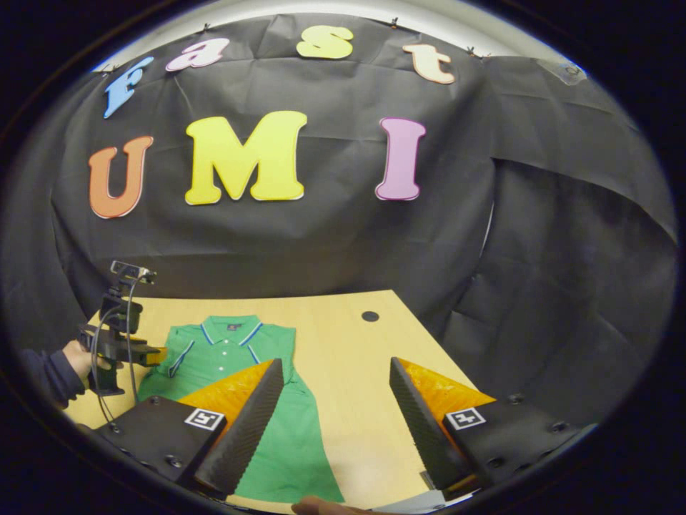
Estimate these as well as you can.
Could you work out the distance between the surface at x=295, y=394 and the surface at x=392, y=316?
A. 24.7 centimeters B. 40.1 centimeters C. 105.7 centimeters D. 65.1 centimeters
B. 40.1 centimeters
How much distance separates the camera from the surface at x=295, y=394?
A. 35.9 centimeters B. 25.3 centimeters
A. 35.9 centimeters
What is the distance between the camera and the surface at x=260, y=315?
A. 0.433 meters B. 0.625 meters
B. 0.625 meters
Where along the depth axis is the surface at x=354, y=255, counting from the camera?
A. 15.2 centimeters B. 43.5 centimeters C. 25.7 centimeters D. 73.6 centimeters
D. 73.6 centimeters
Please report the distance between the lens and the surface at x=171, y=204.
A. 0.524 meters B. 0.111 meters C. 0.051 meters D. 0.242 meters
A. 0.524 meters
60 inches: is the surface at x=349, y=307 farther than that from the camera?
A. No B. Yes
A. No
